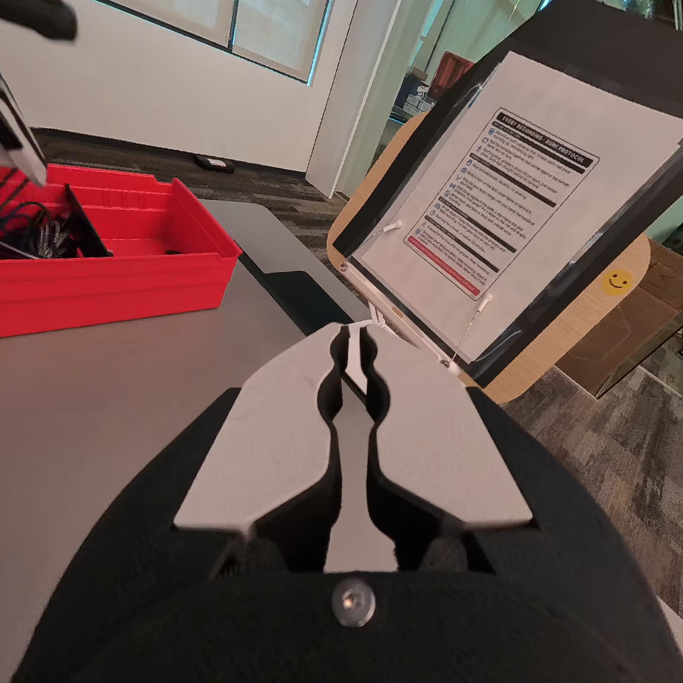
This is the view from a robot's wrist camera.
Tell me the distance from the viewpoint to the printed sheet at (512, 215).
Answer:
Its depth is about 15.5 inches.
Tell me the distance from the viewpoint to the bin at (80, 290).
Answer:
Its depth is about 15.8 inches.
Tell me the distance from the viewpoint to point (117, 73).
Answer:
Its depth is about 92.4 inches.
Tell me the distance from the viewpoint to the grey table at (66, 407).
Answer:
Its depth is about 14.4 inches.
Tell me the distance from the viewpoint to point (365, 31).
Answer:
Its depth is about 114.2 inches.
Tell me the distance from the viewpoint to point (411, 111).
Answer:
Its depth is about 130.0 inches.
